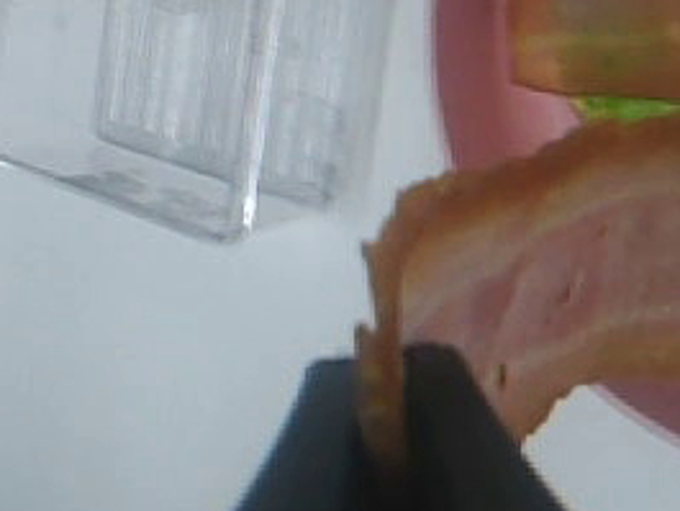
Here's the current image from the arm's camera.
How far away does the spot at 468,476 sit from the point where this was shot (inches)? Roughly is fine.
4 in.

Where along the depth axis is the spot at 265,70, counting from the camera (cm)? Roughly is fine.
43 cm.

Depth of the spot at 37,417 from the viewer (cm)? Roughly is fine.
53 cm.

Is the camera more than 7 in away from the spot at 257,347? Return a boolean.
True

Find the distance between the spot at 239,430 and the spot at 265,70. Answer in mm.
125 mm.

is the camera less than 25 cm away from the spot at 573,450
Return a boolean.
False

